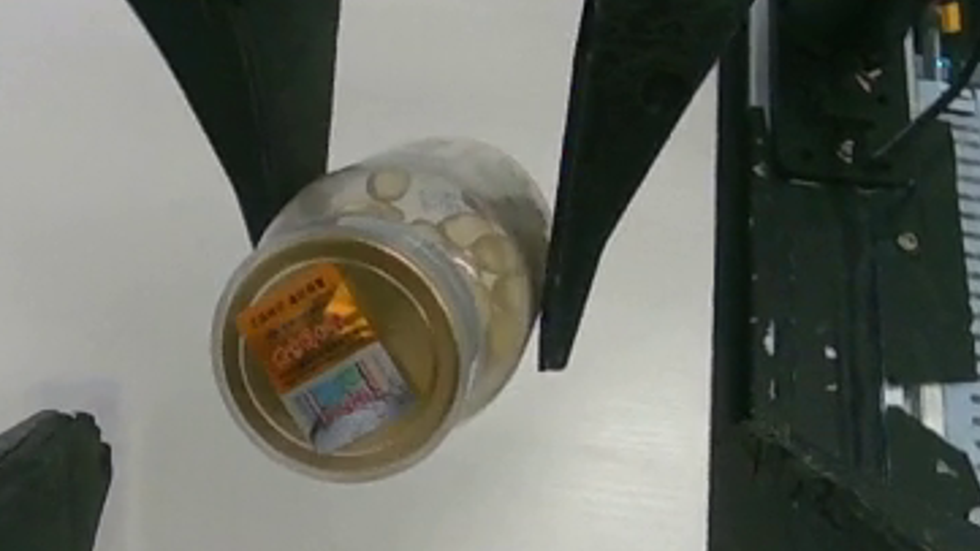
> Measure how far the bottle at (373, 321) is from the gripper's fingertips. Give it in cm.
1.9 cm
